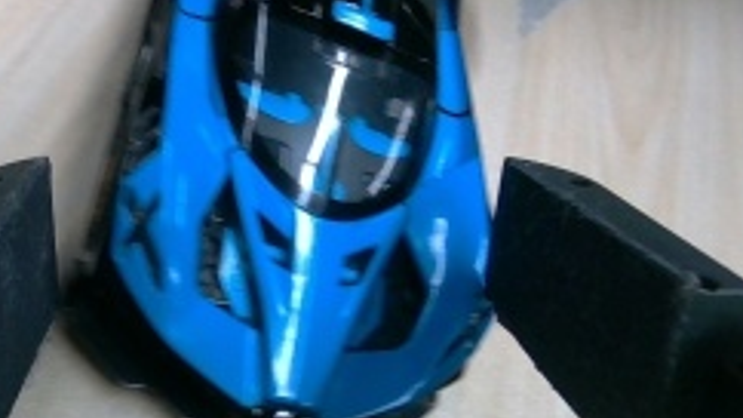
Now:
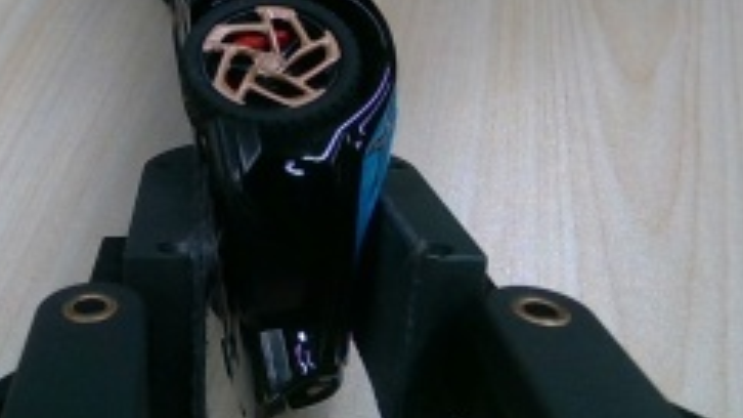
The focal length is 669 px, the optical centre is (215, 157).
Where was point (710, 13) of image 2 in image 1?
[690, 102]
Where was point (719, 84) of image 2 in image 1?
[691, 165]
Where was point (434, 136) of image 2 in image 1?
hidden
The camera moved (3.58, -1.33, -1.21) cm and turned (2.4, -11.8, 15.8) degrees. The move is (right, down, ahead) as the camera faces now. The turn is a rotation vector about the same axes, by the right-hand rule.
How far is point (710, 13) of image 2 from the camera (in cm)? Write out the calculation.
Match in image 1: (690, 102)
Lens distortion: small
Corrected for the turn = (690, 102) rotated by (-2.4, 11.8, -15.8) degrees = (892, -50)
Parallax in x = 892 - 710 = 182 px
Pixels from centre = 892 - 215 = 677 px
Depth = (focal length · move right - pixels from centre · move ahead) / parallax = (669 · 3.58 - 677 · (-1.21)) / 182 = (2395.02 - (-819.17)) / 182 = 3214.19 / 182 = 17.7 cm
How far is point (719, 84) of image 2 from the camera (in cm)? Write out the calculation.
Match in image 1: (691, 165)
Lens distortion: small
Corrected for the turn = (691, 165) rotated by (-2.4, 11.8, -15.8) degrees = (918, 21)
Parallax in x = 918 - 719 = 199 px
Pixels from centre = 918 - 215 = 703 px
Depth = (focal length · move right - pixels from centre · move ahead) / parallax = (669 · 3.58 - 703 · (-1.21)) / 199 = (2395.02 - (-850.63)) / 199 = 3245.65 / 199 = 16.3 cm
